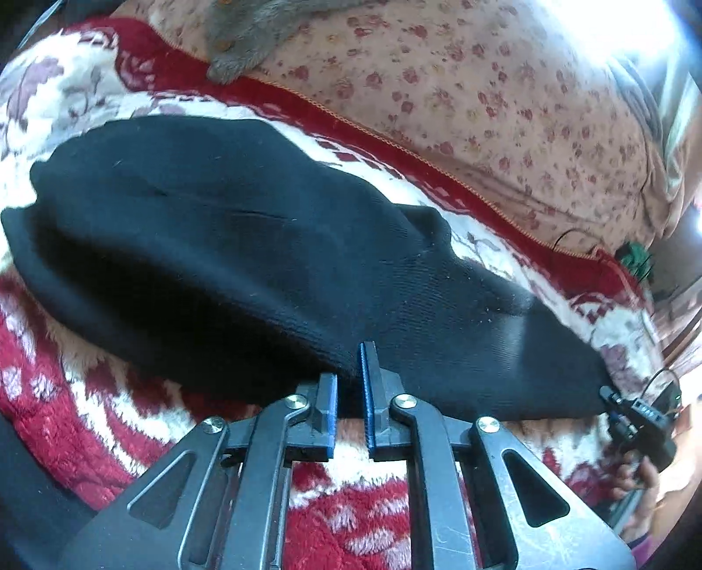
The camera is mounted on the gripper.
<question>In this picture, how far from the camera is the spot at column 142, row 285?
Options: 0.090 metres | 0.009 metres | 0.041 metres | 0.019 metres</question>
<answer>0.090 metres</answer>
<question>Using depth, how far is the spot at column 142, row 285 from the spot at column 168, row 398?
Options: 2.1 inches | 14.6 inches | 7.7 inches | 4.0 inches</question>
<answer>2.1 inches</answer>
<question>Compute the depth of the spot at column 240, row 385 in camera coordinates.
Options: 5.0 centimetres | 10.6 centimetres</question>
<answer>10.6 centimetres</answer>
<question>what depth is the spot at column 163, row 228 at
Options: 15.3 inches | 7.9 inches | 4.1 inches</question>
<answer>4.1 inches</answer>
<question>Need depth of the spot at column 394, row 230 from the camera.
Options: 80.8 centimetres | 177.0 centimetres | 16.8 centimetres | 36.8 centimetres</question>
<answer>16.8 centimetres</answer>
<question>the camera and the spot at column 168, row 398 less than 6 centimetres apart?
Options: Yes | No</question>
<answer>No</answer>
